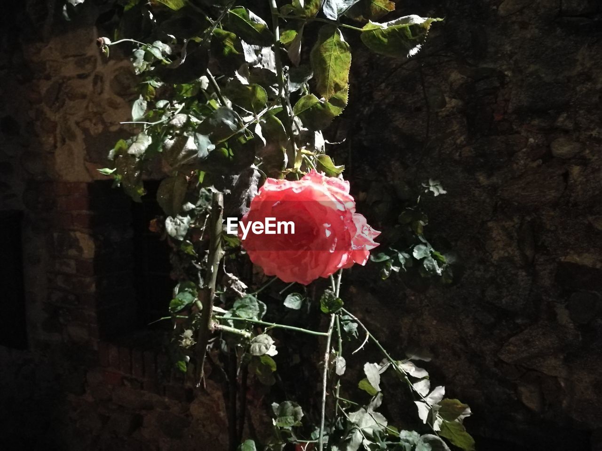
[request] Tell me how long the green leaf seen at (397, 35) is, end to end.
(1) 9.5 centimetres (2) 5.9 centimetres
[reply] 2
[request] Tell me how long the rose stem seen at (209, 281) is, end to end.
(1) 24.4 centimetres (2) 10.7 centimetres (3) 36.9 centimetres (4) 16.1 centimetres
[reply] 4
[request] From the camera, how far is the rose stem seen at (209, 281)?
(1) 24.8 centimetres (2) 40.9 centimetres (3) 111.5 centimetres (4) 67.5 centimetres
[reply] 4
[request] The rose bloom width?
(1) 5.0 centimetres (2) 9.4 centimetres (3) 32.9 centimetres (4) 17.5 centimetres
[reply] 2
